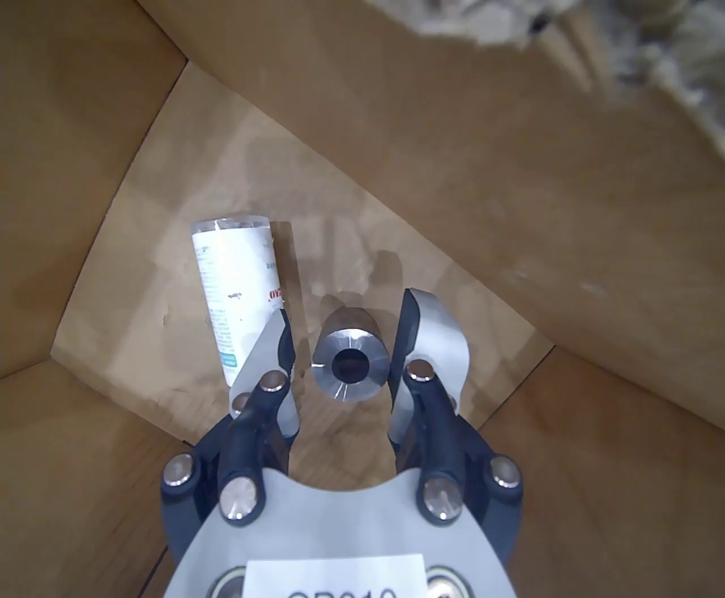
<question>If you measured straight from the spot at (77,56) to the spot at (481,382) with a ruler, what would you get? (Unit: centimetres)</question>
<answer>Straight-line distance, the spot at (77,56) to the spot at (481,382): 26.9 centimetres.</answer>
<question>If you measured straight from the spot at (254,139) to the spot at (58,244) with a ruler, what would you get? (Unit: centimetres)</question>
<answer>Straight-line distance, the spot at (254,139) to the spot at (58,244): 12.0 centimetres.</answer>
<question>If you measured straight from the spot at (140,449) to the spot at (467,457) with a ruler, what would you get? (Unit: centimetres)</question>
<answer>Straight-line distance, the spot at (140,449) to the spot at (467,457): 21.5 centimetres.</answer>
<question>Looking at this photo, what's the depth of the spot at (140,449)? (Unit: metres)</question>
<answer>From the viewpoint of this photo, the spot at (140,449) is 0.182 metres away.</answer>
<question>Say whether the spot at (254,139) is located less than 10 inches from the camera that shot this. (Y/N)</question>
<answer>Y</answer>
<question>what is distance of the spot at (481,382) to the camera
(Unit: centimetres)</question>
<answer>The spot at (481,382) sits 19.1 centimetres from the camera.</answer>
